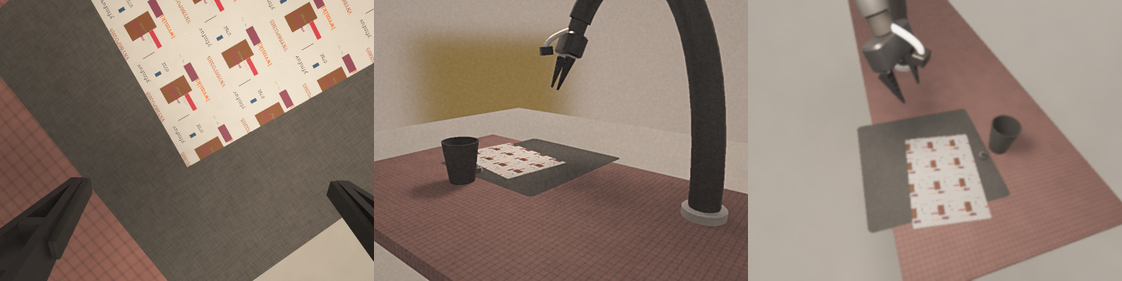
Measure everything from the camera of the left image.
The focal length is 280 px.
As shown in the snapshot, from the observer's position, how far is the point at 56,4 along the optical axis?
300 millimetres

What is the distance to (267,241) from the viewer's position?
1.058 feet

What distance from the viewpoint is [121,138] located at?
313 mm

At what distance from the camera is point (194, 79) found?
0.305 metres

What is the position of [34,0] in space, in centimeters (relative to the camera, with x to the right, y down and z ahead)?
(-15.9, -14.6, 29.9)

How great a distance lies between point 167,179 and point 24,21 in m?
0.226

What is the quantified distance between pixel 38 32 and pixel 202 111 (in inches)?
7.57

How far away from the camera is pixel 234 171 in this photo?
31.5cm

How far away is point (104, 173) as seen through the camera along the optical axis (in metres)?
0.316

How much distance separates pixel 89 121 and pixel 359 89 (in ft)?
0.964

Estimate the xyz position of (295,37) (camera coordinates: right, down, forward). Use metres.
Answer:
(0.115, -0.109, 0.300)

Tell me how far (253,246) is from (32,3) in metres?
0.357

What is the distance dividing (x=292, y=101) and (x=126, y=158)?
191 mm

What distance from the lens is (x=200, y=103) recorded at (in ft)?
1.010

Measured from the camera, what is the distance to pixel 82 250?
1.069 feet

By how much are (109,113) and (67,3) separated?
12.1 centimetres

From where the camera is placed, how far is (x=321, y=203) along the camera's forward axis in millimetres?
318

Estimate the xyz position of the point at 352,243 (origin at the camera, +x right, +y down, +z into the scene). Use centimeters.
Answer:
(73.2, 45.4, 124.0)
